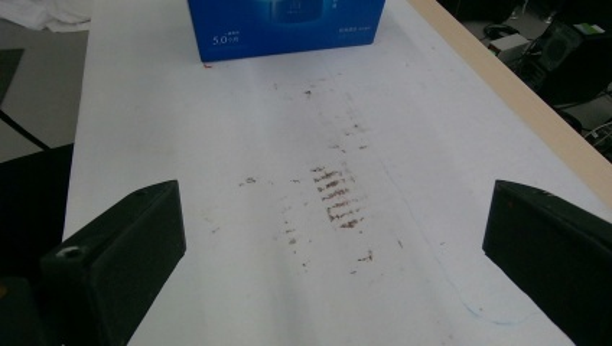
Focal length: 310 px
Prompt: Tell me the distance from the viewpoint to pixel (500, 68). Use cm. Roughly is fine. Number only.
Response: 49

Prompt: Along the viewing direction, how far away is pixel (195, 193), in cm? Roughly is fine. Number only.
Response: 29

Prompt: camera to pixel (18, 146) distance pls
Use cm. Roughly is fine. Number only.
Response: 114

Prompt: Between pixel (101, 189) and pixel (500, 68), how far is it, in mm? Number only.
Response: 559

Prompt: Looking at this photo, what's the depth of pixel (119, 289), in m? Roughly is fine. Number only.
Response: 0.06

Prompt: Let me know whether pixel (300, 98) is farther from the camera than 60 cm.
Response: No.

